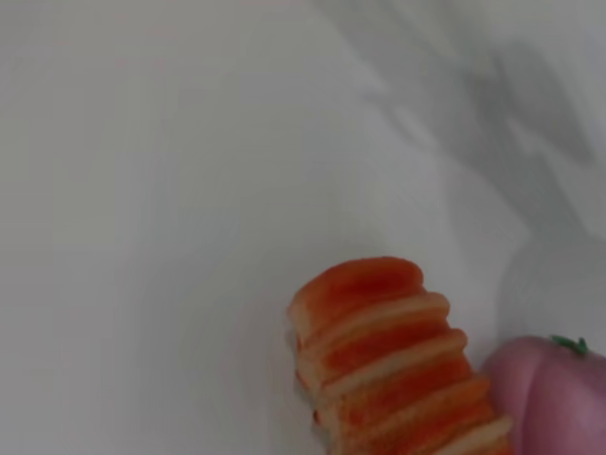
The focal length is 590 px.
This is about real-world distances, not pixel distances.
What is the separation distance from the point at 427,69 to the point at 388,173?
9.1 cm

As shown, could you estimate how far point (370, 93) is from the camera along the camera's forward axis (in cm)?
30.4

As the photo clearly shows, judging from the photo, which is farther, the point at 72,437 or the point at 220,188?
the point at 220,188

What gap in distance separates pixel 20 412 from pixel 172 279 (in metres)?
0.06

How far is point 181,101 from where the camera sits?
247mm

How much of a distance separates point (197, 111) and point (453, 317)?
138 mm

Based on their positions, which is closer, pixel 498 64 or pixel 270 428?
pixel 270 428

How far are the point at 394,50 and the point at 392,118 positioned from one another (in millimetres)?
54

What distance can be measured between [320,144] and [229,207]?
0.06 meters

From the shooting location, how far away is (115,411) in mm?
177

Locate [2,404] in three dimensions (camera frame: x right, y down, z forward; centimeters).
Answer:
(-8.3, 4.9, 16.5)

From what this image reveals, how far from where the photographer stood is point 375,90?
1.008ft

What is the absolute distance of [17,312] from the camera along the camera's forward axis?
17.9cm

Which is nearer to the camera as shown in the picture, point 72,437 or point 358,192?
point 72,437

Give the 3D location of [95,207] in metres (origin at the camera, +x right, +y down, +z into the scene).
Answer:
(-0.072, -0.007, 0.206)

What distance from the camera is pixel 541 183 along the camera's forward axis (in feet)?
1.07

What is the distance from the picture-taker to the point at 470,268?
270 mm

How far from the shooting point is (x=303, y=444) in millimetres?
196

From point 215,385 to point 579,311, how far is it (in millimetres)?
186

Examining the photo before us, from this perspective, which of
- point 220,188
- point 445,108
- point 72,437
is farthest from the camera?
point 445,108

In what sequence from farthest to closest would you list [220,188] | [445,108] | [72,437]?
[445,108] > [220,188] > [72,437]

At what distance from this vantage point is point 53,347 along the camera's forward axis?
17.8 centimetres

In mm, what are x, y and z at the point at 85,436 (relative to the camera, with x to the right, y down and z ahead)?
(-62, 59, 170)
